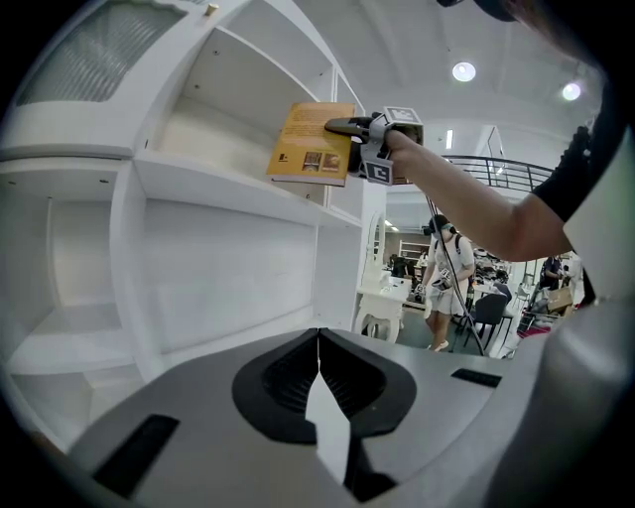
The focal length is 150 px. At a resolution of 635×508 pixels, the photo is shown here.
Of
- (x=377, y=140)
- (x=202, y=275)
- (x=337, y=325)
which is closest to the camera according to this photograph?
(x=377, y=140)

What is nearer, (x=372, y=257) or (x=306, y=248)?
(x=306, y=248)

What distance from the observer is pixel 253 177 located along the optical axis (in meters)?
0.465

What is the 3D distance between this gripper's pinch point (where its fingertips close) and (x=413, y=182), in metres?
0.276

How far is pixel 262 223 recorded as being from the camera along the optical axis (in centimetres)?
53.2

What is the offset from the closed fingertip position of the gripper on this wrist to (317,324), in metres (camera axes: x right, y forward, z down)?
(0.000, 0.640, 0.317)

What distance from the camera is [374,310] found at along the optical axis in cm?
133.6

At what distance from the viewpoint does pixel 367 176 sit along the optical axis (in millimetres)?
271

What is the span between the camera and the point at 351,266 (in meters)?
0.683

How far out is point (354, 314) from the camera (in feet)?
4.755

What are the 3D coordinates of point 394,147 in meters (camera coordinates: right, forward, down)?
(0.138, 0.216, -0.192)

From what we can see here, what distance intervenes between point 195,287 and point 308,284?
522mm

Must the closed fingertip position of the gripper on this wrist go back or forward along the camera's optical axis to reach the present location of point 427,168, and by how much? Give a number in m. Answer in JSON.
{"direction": "forward", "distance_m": 0.086}

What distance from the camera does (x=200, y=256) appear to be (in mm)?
373

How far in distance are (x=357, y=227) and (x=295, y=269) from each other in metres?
0.344

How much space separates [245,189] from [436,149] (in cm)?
577.3

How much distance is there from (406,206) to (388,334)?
3.830 metres

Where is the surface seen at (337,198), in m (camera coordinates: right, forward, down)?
(0.103, 0.698, -0.273)

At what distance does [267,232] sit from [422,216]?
535.9 cm

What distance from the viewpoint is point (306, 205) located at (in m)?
0.351

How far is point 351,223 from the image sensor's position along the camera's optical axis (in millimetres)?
565

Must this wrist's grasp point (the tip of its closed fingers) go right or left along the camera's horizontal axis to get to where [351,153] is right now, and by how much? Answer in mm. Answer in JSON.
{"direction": "right", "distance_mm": 65}

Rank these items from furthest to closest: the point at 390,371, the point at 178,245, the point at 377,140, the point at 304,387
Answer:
the point at 178,245
the point at 377,140
the point at 304,387
the point at 390,371

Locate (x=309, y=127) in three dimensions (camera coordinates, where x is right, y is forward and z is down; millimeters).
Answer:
(-17, 281, -291)

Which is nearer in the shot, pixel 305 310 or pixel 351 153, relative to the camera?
pixel 351 153

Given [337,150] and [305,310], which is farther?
[305,310]

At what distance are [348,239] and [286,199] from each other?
437 millimetres
